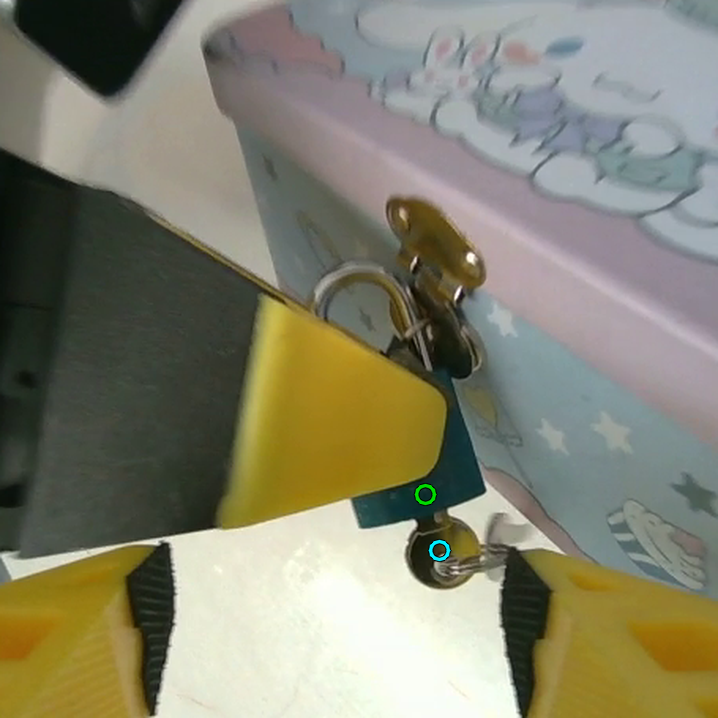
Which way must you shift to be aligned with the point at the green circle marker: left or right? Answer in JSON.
{"answer": "right"}
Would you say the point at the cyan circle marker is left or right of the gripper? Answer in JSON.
{"answer": "right"}
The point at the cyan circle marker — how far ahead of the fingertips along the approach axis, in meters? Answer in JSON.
{"answer_m": 0.019}
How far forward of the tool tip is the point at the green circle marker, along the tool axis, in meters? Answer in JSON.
{"answer_m": 0.021}
